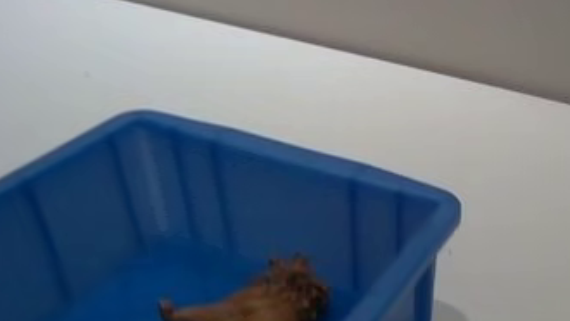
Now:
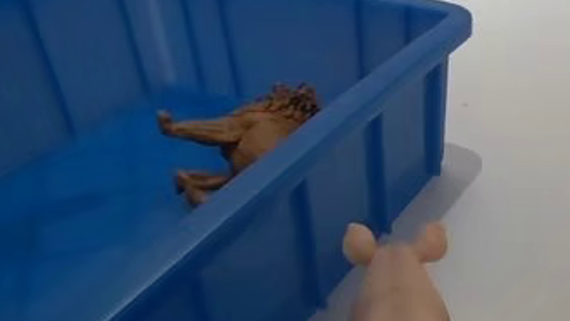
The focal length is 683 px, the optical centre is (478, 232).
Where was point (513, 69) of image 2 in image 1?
[496, 206]
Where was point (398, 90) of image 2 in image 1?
[395, 303]
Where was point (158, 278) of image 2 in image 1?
out of view
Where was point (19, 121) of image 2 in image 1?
[19, 302]
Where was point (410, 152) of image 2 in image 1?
out of view
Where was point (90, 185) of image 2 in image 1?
out of view
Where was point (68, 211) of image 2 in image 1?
out of view
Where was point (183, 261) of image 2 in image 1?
out of view
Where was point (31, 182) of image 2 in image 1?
out of view
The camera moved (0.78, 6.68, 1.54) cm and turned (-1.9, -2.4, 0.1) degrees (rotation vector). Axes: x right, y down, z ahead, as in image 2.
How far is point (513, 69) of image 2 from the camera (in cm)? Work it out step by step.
Match in image 1: (496, 206)
Lens distortion: small
Without the rotation = (496, 206) rotated by (1.9, 2.4, -0.1) degrees = (525, 183)
Parallax in y = 183 − 69 = 114 px
Pixels from centre = 183 − 232 = -49 px
Depth = (focal length × move down − pixels from centre × move ahead) / parallax = (683 × 6.68 − (-49) × 1.54) / 114 = (4562.44 − (-75.46)) / 114 = 4637.9 / 114 = 40.7 cm
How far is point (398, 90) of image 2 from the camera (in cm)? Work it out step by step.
Match in image 1: (395, 303)
Lens distortion: small
Without the rotation = (395, 303) rotated by (1.9, 2.4, -0.1) degrees = (424, 280)
Parallax in y = 280 − 90 = 190 px
Pixels from centre = 280 − 232 = 48 px
Depth = (focal length × move down − pixels from centre × move ahead) / parallax = (683 × 6.68 − 48 × 1.54) / 190 = (4562.44 − 73.92) / 190 = 4488.52 / 190 = 23.6 cm
